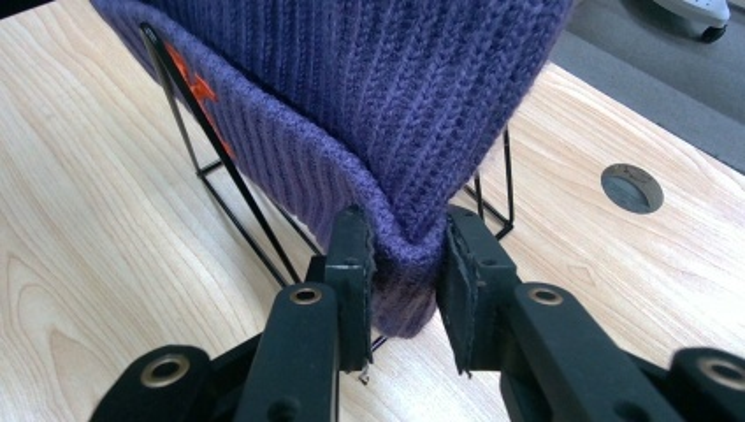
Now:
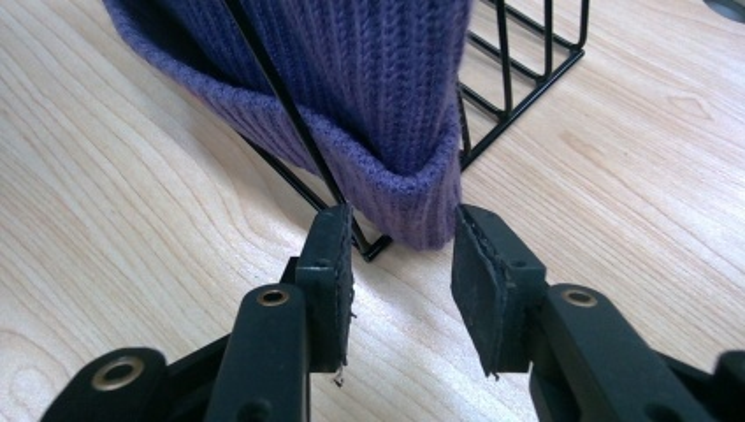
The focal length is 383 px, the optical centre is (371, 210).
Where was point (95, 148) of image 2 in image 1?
[170, 269]
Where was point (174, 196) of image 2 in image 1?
[221, 311]
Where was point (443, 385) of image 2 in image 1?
out of view
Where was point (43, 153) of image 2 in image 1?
[134, 270]
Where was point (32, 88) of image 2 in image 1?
[130, 218]
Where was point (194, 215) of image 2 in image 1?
[233, 327]
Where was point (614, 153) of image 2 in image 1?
hidden
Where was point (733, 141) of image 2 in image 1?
[606, 304]
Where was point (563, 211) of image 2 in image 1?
hidden
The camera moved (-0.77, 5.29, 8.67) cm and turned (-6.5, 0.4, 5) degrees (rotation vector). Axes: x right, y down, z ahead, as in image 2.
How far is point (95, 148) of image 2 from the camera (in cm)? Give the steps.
In image 1: (170, 269)
Lens distortion: small
Corrected for the turn = (170, 269) rotated by (6.5, -0.4, -5) degrees = (173, 242)
Disparity in y = 242 − 148 = 94 px
Pixels from centre = 242 − 210 = 32 px
Depth = (focal length × move down − pixels from centre × move ahead) / disparity = (383 × 5.29 − 32 × 8.67) / 94 = (2026.07 − 277.44) / 94 = 1748.63 / 94 = 18.6 cm
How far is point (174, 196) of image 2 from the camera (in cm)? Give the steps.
In image 1: (221, 311)
Lens distortion: small
Corrected for the turn = (221, 311) rotated by (6.5, -0.4, -5) degrees = (229, 278)
Disparity in y = 278 − 196 = 82 px
Pixels from centre = 278 − 210 = 68 px
Depth = (focal length × move down − pixels from centre × move ahead) / disparity = (383 × 5.29 − 68 × 8.67) / 82 = (2026.07 − 589.56) / 82 = 1436.51 / 82 = 17.5 cm
